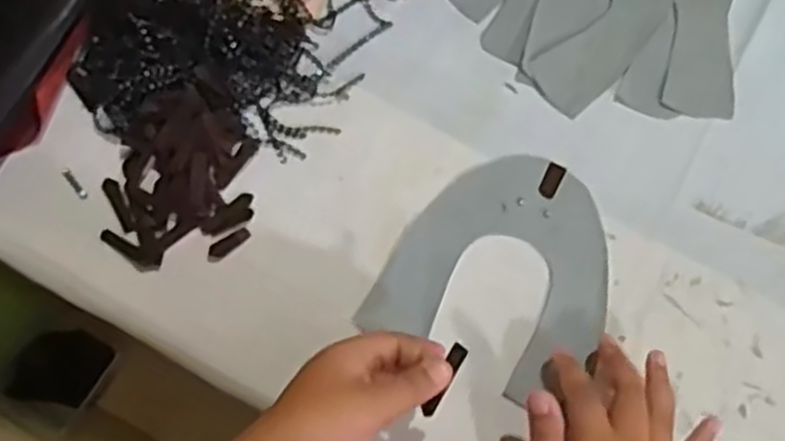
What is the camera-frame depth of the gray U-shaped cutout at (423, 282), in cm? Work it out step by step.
Edge pixels: (532, 157), (424, 337)
Real size across the line of sight ≈ 14.1 cm
Size in pixels = √((532 − 424)² + (337 − 157)²) = 210 px
Focal length ≈ 770 px
Distance = focal length × real size ÷ size in pixels = 770 × 14.1 ÷ 210 = 51.7 cm
